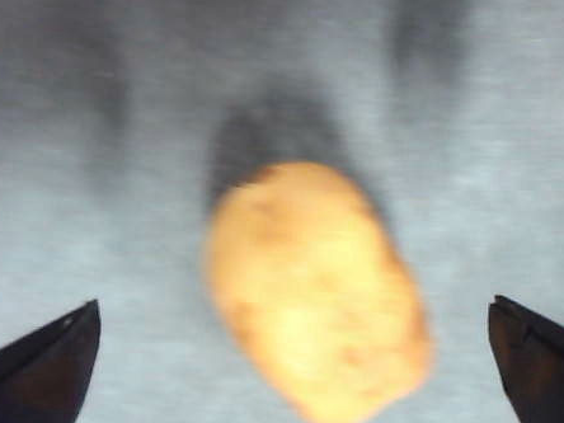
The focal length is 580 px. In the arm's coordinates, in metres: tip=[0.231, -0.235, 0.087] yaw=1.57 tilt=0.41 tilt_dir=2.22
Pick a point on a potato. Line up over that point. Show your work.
Potato: pixel (314, 292)
Spot straight below the gripper: (262, 286)
Error right in the image ≈ 0.015 m
Error up in the image ≈ -0.002 m
Image right, in the arm's axes = (cos(yaw), sin(yaw)) = (cos(1.57), sin(1.57)) = (0.001, 1.000)
Image up, in the arm's axes = (-sin(yaw), cos(yaw)) = (-1.000, 0.001)
Move = error right × image right + error up × image up = 0.015 × (0.001, 1.000) + (-0.002) × (-1.000, 0.001) = (0.002, 0.015) m
New position = tip + move = (0.231, -0.235) + (0.002, 0.015) = (0.233, -0.220) m
Distance to move = √(0.002² + 0.015²) = 0.015 m
Already lined up (within 0.02 m)? 0.015 < 0.02, so yes
